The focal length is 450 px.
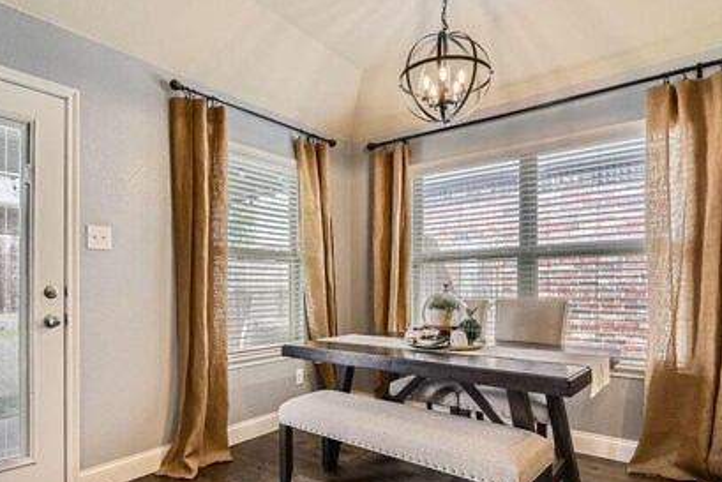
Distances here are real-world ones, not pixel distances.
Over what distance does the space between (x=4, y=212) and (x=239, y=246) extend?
1.45 meters

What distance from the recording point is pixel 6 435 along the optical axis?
195cm

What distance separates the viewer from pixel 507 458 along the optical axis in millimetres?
1642

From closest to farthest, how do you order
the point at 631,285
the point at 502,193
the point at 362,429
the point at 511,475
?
the point at 511,475, the point at 362,429, the point at 631,285, the point at 502,193

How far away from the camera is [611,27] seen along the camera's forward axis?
2993 millimetres

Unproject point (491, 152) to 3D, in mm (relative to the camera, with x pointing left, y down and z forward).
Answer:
(-954, -628, 3566)

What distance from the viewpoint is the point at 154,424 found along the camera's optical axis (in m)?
2.52

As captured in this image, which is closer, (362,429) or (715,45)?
(362,429)

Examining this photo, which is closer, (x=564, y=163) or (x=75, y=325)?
(x=75, y=325)

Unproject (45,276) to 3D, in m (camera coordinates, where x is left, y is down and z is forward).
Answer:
(1.59, 0.18, 2.15)

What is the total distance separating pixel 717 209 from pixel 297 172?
268cm

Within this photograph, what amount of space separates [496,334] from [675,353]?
3.15 feet

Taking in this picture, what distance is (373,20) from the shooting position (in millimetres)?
3146

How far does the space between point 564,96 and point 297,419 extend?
108 inches

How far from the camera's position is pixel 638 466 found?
2.65 meters

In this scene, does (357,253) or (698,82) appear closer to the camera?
(698,82)

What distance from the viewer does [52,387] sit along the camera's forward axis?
83.0 inches

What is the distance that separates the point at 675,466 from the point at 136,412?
309cm

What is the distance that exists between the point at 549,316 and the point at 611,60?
5.43 feet

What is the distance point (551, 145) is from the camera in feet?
10.9

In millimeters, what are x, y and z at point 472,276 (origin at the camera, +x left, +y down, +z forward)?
(-859, 305, 3645)

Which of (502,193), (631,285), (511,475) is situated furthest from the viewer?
(502,193)

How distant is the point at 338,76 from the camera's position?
146 inches
